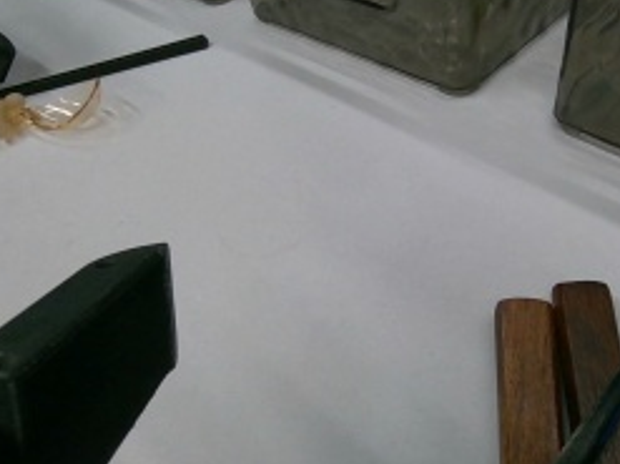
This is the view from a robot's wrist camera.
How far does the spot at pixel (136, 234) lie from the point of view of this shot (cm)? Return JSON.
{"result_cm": 21.5}
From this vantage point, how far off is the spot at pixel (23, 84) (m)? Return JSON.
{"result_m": 0.314}
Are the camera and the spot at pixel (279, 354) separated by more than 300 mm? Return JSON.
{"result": false}
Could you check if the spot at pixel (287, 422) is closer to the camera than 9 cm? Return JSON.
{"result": false}
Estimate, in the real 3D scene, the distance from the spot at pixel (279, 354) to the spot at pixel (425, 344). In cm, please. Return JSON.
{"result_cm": 4.4}
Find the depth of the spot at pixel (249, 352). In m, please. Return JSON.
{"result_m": 0.170}
